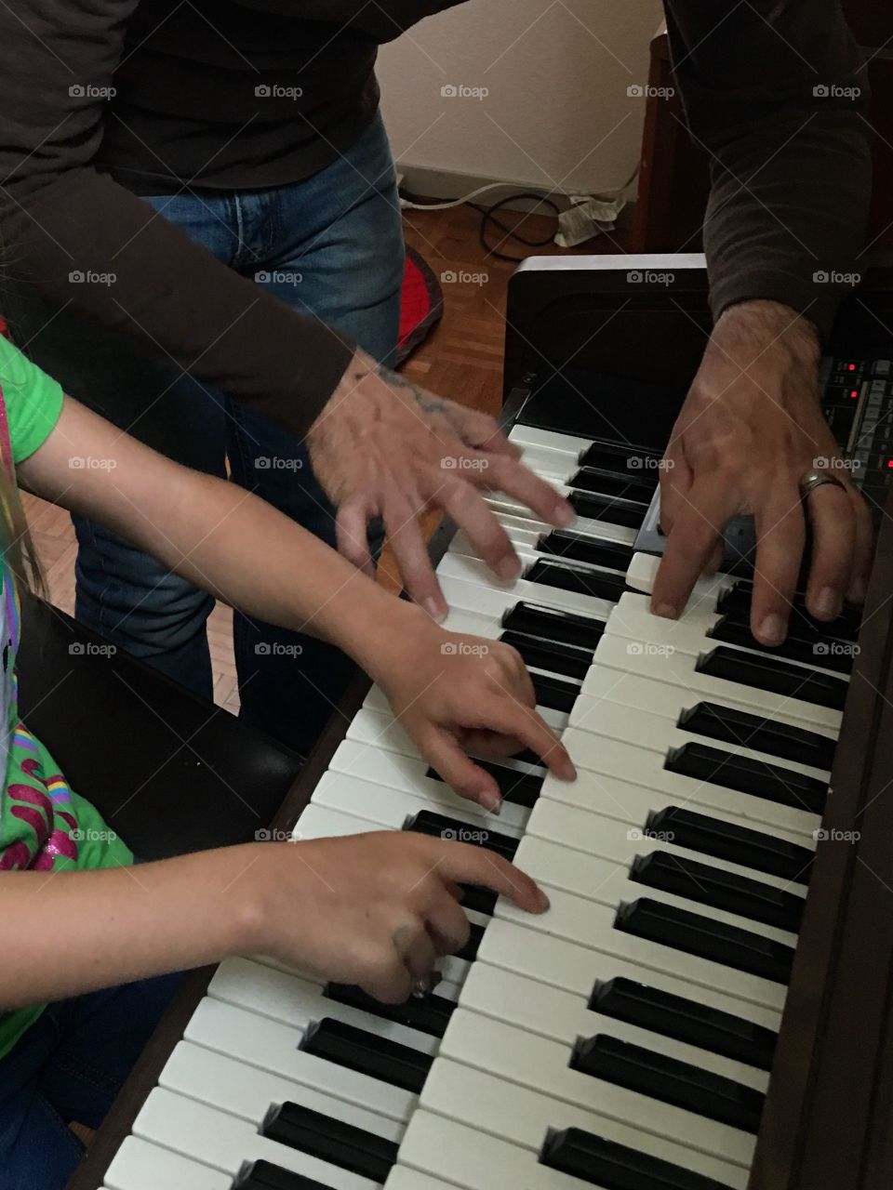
1. distance from camera to the white piano key at [579, 1021], in millimetres? Leave out the unit.
670
2. Estimate depth: the black piano key at [686, 1021]. In millimetres, please. Leave out the unit.
669
3. Report the point-to-point distance between the white piano key at [579, 1021] and the black piano key at [686, 1021]. In millimetres, please. Leave out the unit.
43
